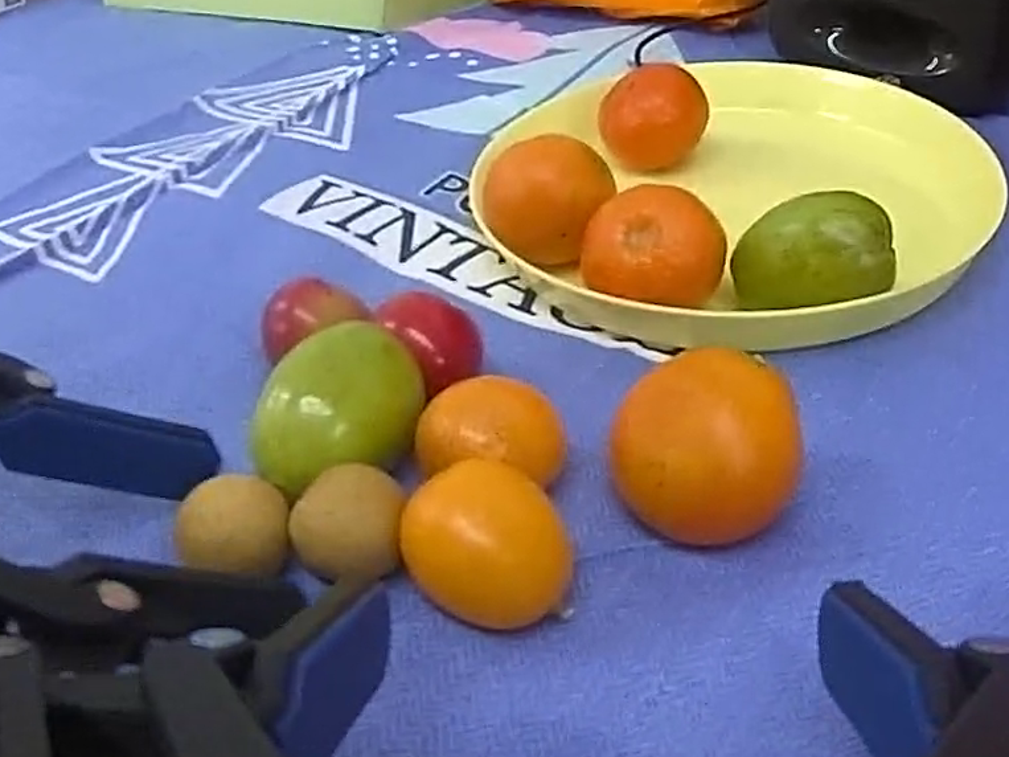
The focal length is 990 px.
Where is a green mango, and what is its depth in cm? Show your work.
Pixel: (335, 404)
Endpoints: (248, 434), (422, 374)
Apparent size = √((422 - 248)² + (434 - 374)²) = 184 px
Physical size ≈ 4.3 cm
Depth = focal length × physical size / apparent size = 990 × 4.3 / 184 = 23.1 cm
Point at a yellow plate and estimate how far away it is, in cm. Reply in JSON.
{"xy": [934, 130], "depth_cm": 35.5}
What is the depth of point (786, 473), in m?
0.207
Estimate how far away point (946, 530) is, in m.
0.217
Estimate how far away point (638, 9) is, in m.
0.498
